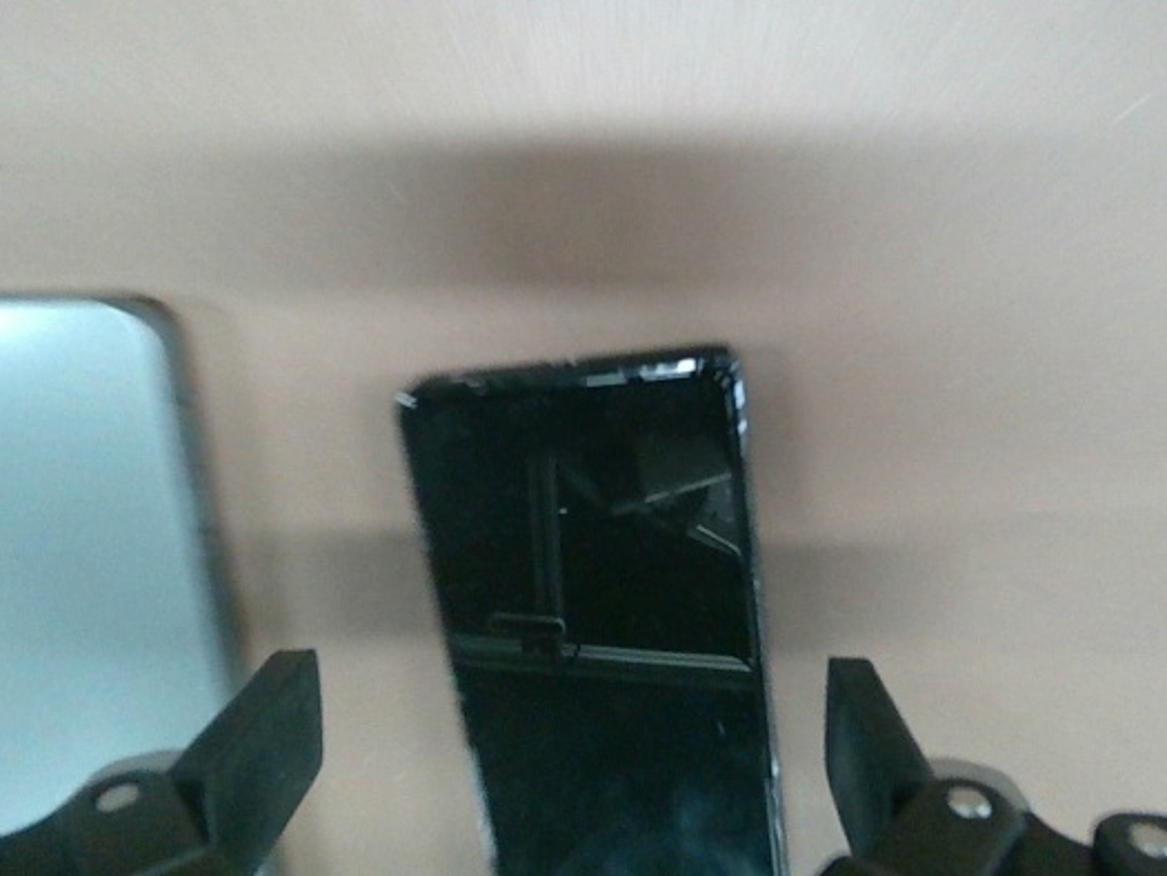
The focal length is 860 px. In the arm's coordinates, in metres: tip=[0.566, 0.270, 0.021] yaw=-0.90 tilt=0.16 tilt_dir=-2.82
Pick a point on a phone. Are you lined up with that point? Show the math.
Phone: pixel (601, 628)
Spot straight below the gripper: (590, 631)
Gap right in the picture ≈ 0.003 m
Gap up in the picture ≈ 0.000 m
Picture right, in the arm's axes = (cos(yaw), sin(yaw)) = (cos(-0.90), sin(-0.90)) = (0.622, -0.783)
Picture up, in the arm's axes = (-sin(yaw), cos(yaw)) = (0.783, 0.622)
Move = gap right · picture right + gap up · picture up = 0.003 · (0.622, -0.783) + 0.000 · (0.783, 0.622) = (0.002, -0.002) m
Goal = tip + move = (0.566, 0.270) + (0.002, -0.002) = (0.568, 0.268) m
Distance to move = √(0.002² + (-0.002)²) = 0.003 m
Lined up (within 0.02 m)? 0.003 < 0.02, so yes
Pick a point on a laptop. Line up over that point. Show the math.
Laptop: pixel (56, 494)
Spot straight below the gripper: (590, 631)
Gap right in the picture ≈ -0.115 m
Gap up in the picture ≈ 0.025 m
Picture right, in the arm's axes = (cos(yaw), sin(yaw)) = (cos(-0.90), sin(-0.90)) = (0.622, -0.783)
Picture up, in the arm's axes = (-sin(yaw), cos(yaw)) = (0.783, 0.622)
Move = gap right · picture right + gap up · picture up = -0.115 · (0.622, -0.783) + 0.025 · (0.783, 0.622) = (-0.052, 0.106) m
Goal = tip + move = (0.566, 0.270) + (-0.052, 0.106) = (0.514, 0.376) m
Distance to move = √((-0.052)² + 0.106²) = 0.118 m
Lined up already (within 0.02 m)? 0.118 ≥ 0.02, so no
